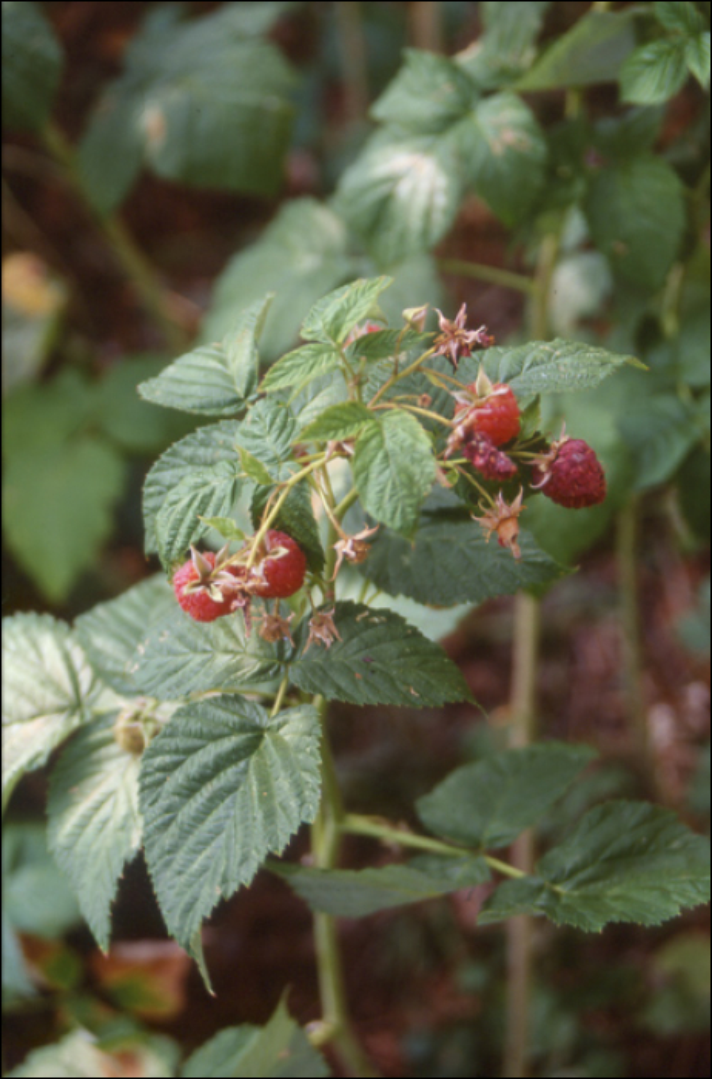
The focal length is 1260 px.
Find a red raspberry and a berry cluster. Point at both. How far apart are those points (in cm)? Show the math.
Red raspberry: pixel (570, 475), depth ≈ 26.0 cm
Berry cluster: pixel (501, 430), depth ≈ 25.1 cm
Offset in the image plane ≈ 1.8 cm
Depth offset = 26.0 - 25.1 = 0.9 cm
Distance = sqrt(offset in the image plane^2 + depth offset^2) = sqrt(1.8^2 + 0.9^2) = 2.0 cm
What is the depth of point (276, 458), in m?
0.27
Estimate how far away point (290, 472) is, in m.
0.27
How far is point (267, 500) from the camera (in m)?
0.26
